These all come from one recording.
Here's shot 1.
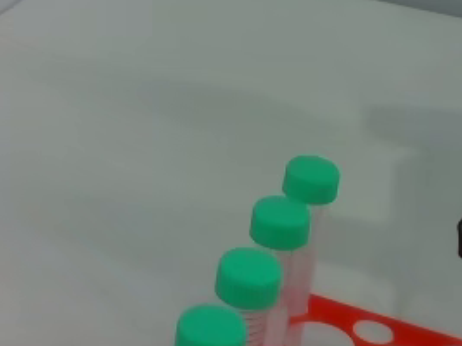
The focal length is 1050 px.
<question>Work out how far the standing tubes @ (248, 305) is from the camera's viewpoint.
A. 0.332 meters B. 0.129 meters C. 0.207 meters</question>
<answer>A.</answer>
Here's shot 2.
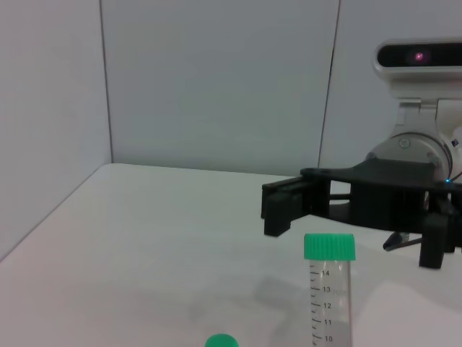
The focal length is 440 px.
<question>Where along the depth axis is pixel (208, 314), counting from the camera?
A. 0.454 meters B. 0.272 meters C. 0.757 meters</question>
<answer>A.</answer>
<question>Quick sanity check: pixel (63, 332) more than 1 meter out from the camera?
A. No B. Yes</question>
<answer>A.</answer>
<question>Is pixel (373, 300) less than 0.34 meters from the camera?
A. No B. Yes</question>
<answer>A.</answer>
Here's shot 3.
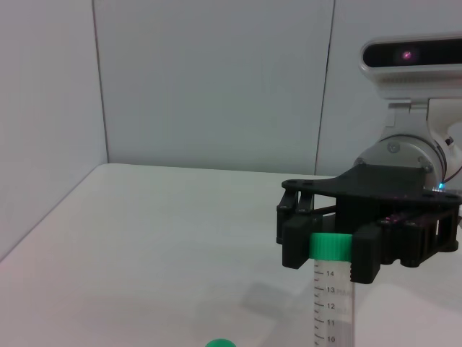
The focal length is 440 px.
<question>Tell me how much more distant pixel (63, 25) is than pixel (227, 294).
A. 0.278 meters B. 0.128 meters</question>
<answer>B.</answer>
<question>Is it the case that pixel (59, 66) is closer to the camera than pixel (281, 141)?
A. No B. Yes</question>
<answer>B.</answer>
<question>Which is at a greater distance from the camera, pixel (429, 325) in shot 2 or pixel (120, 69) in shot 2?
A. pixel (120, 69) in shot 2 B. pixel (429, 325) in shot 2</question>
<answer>A.</answer>
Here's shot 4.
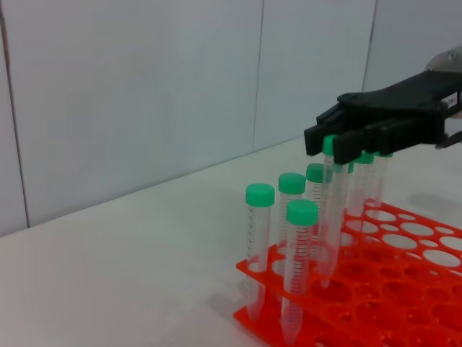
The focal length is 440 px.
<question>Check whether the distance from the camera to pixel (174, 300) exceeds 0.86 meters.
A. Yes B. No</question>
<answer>B.</answer>
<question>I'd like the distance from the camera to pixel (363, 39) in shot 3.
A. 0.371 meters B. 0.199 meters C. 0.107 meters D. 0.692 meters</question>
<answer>D.</answer>
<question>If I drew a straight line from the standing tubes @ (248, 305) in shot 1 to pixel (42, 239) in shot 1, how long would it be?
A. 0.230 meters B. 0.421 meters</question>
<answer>A.</answer>
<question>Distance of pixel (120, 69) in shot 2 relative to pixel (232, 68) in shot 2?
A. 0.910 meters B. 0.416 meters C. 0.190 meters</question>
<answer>C.</answer>
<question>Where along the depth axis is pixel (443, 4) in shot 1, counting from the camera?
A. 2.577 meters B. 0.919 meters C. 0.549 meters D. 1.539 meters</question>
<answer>B.</answer>
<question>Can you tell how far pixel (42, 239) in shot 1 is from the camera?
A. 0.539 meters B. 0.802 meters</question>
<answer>A.</answer>
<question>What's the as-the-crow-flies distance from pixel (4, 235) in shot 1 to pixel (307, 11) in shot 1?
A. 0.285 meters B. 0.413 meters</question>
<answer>B.</answer>
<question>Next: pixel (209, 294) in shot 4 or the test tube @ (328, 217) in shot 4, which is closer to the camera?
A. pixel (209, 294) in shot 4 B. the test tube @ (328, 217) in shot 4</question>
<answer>B.</answer>
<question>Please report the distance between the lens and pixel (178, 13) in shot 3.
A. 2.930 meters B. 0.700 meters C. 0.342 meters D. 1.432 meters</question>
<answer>B.</answer>
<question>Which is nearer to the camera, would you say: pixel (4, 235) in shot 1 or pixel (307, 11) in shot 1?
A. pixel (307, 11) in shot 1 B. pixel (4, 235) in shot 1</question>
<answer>B.</answer>
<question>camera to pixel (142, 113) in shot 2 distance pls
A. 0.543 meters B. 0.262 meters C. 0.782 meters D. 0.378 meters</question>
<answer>C.</answer>
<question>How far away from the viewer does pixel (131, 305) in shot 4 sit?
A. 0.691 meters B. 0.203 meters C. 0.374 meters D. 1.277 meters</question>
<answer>C.</answer>
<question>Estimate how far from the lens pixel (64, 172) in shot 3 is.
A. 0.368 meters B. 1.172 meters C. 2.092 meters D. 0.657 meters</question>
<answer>D.</answer>
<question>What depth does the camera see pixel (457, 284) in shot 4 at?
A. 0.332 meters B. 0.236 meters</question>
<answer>A.</answer>
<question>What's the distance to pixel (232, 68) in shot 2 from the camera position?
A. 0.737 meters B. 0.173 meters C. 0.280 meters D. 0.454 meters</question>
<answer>A.</answer>
